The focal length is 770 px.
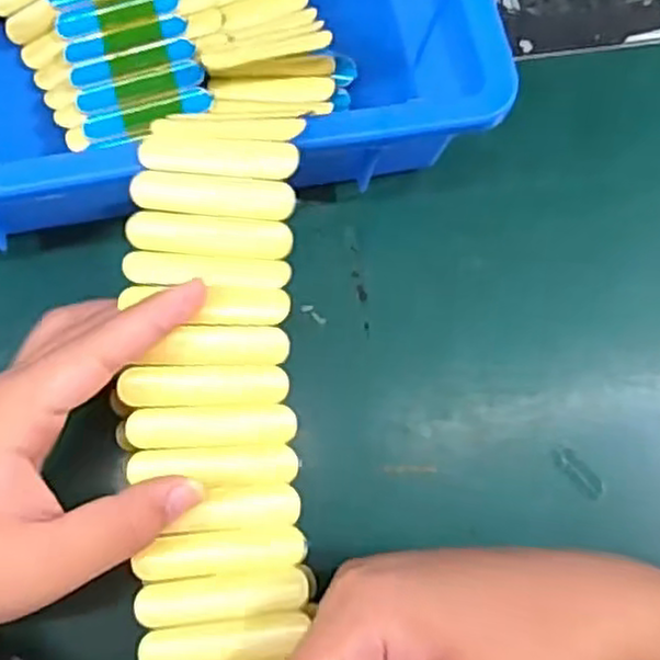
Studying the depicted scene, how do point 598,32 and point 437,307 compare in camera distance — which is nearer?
point 437,307

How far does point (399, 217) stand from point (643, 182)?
4.96 inches

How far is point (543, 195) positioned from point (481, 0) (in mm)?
109

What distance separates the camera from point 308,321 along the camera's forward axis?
37.6 centimetres

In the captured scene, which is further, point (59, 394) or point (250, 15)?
point (250, 15)

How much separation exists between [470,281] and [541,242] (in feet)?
0.13

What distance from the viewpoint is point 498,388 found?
0.38m

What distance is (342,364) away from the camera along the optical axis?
1.233ft

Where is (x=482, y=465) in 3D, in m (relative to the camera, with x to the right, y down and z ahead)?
(0.071, 0.063, 0.368)

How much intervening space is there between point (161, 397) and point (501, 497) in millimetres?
170

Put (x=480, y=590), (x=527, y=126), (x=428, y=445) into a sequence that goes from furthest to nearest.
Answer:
(x=527, y=126)
(x=428, y=445)
(x=480, y=590)

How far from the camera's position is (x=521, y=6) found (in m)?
0.42

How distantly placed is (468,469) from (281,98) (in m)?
0.20

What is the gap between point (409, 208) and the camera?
1.303ft

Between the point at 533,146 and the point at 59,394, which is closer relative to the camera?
the point at 59,394

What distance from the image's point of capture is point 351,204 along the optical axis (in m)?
0.39

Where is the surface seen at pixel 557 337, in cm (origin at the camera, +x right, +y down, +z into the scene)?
(11.0, 0.3, 38.8)

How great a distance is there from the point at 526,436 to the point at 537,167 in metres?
0.14

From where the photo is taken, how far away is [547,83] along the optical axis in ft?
1.36

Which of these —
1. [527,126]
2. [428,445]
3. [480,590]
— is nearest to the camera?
[480,590]

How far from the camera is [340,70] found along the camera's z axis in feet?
1.26

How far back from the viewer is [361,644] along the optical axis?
0.25m

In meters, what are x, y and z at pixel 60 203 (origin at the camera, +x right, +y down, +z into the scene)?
(-0.127, -0.060, 0.354)
